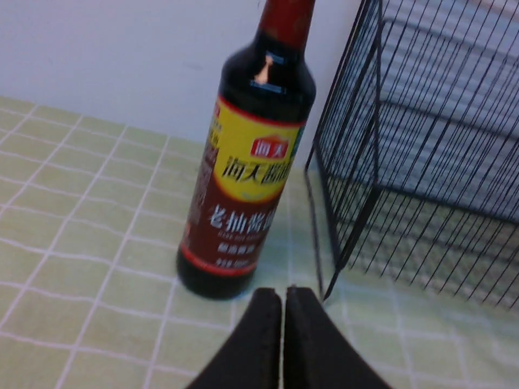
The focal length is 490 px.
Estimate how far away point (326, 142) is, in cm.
55.8
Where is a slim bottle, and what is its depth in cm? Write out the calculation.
Location: (248, 162)
Edge pixels: (208, 135), (294, 156)
Span in pixels = sqrt((294 - 208)^2 + (156 - 135)^2) = 89 px
Actual span: about 5.8 cm
Distance = focal length * actual span / span in pixels = 490 * 5.8 / 89 = 31.9 cm
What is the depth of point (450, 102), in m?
0.568
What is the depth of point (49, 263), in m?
0.353
